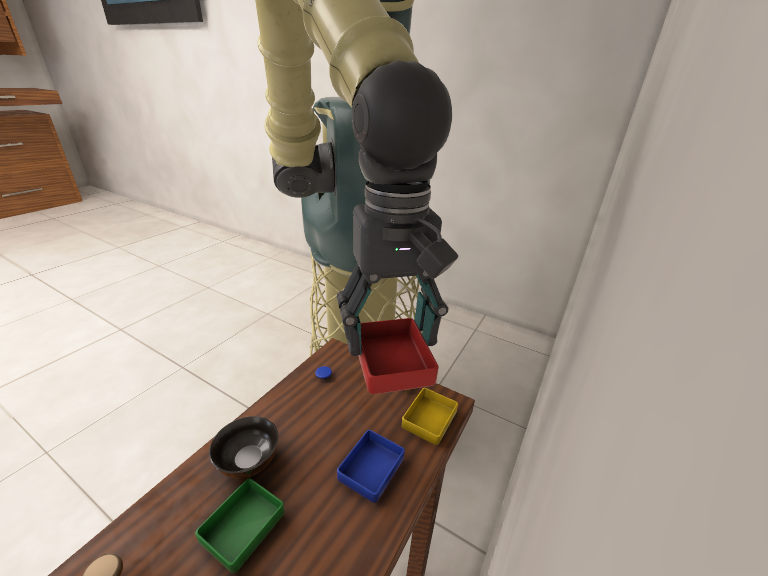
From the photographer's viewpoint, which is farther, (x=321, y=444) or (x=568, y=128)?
(x=568, y=128)

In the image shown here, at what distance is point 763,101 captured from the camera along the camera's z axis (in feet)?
0.198

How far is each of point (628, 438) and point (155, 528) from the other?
2.253ft

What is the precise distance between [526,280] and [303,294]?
58.81 inches

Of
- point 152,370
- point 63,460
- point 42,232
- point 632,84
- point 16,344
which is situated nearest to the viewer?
point 63,460

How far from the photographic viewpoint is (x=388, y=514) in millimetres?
570

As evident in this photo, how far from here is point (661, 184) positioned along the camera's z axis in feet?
0.452

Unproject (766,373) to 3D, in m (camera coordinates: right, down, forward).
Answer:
(0.036, 0.008, 0.035)

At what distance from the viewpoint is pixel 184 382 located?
1863 mm

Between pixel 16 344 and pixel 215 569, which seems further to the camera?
pixel 16 344

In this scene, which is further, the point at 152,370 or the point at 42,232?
the point at 42,232

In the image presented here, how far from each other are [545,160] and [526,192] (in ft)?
0.609

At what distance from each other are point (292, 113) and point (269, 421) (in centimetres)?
63.4

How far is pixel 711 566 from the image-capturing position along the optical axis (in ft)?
0.110

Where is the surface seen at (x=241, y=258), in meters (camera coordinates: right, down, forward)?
(-1.193, -0.247, 3.084)

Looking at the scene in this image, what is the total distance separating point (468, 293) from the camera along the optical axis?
8.140 feet

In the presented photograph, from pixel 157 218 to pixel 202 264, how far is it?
4.343 ft

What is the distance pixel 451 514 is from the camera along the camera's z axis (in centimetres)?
135.1

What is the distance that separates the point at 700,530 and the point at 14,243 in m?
4.513

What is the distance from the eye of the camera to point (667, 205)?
0.369 feet

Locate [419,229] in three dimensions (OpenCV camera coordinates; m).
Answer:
(0.033, -0.055, 0.347)

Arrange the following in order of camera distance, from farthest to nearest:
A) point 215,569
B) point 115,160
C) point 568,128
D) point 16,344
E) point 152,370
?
point 115,160, point 16,344, point 152,370, point 568,128, point 215,569

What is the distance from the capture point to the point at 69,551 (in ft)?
3.956
